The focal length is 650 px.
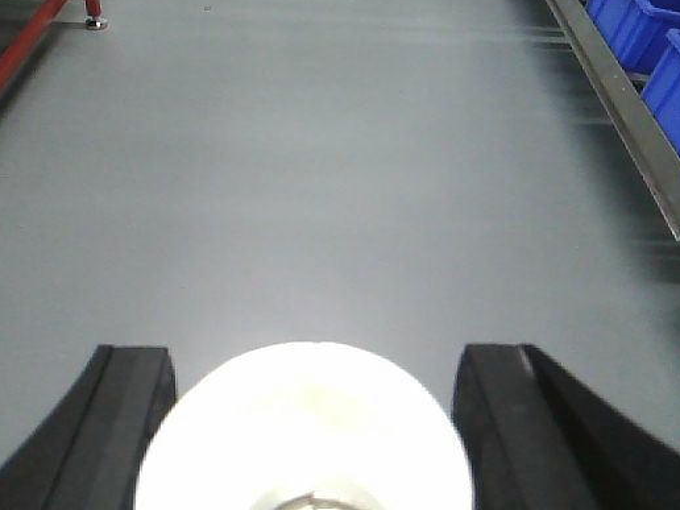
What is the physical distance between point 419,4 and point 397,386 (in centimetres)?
255.5

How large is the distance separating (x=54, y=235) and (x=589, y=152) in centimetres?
149.6

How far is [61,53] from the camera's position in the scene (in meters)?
2.124

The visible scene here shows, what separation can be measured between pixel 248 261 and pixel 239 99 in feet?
2.218

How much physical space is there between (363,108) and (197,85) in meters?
0.535

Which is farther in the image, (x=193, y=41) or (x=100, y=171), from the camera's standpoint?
(x=193, y=41)

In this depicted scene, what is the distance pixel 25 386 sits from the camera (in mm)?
1312

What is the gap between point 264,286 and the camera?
1525 mm

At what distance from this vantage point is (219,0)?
2435mm

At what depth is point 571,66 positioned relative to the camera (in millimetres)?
2270

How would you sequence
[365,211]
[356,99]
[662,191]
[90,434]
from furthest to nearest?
[356,99] → [365,211] → [662,191] → [90,434]

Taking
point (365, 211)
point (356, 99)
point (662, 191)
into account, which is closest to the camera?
point (662, 191)

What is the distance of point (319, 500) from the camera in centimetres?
12.6

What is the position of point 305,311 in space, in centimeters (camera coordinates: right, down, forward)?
(-7.9, 12.8, 148.5)

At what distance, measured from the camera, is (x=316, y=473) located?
0.154 metres

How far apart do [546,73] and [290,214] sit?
1.113 m

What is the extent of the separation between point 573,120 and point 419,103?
1.561 feet

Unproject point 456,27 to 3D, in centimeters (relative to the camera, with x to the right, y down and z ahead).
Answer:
(43.1, -84.5, 240.9)

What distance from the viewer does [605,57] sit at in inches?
66.30

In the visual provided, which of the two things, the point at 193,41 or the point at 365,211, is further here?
the point at 193,41

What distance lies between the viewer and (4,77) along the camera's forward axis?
71.17 inches

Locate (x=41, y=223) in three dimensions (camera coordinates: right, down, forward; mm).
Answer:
(-740, -78, 1608)

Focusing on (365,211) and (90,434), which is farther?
(365,211)
